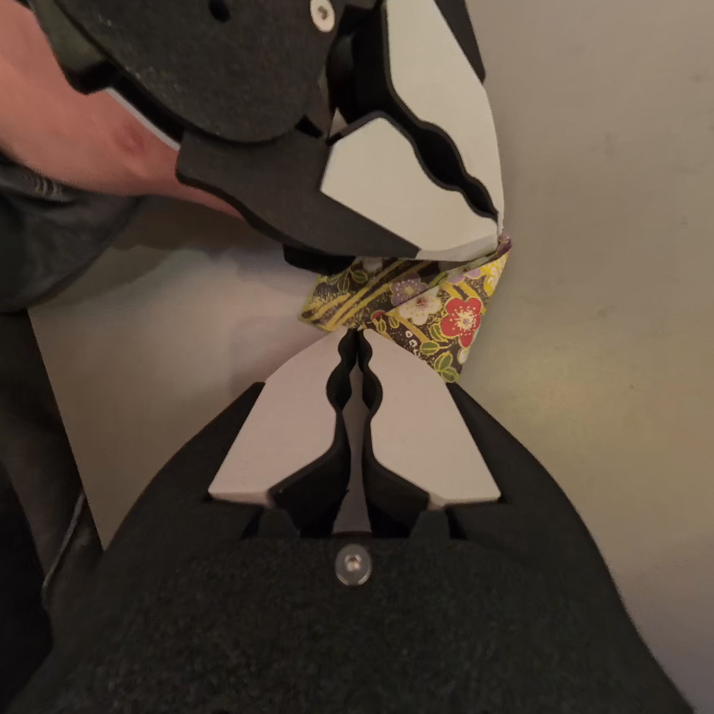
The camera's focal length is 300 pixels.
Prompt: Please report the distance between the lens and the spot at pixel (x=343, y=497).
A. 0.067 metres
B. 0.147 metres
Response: B

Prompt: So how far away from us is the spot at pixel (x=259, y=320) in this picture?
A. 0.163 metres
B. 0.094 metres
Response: A

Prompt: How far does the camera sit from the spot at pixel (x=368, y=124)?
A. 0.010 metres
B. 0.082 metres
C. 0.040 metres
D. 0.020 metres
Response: B

